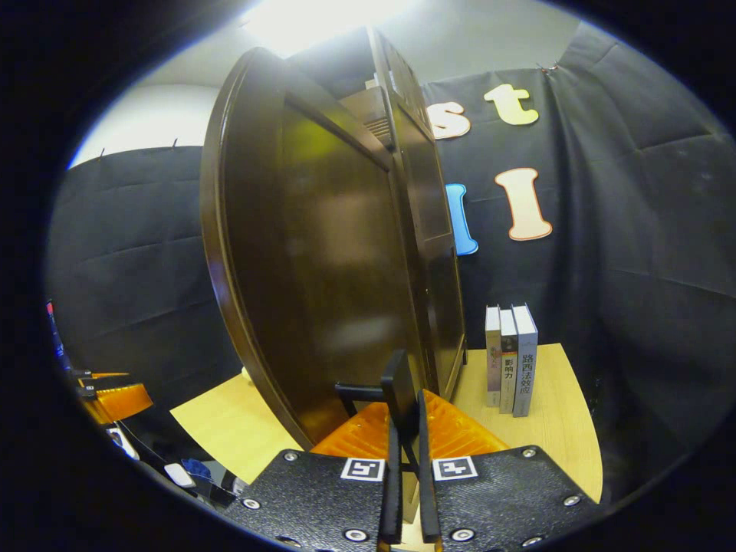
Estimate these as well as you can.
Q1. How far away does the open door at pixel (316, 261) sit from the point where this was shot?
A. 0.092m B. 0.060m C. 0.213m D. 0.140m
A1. D.

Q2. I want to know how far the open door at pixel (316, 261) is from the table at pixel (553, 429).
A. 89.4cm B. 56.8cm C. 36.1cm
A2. B.

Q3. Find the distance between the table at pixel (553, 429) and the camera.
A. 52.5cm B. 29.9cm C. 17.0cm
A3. B.

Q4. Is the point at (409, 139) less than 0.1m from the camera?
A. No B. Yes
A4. A.

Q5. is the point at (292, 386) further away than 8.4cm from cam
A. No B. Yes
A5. B.

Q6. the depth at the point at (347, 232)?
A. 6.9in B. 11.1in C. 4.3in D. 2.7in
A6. A.

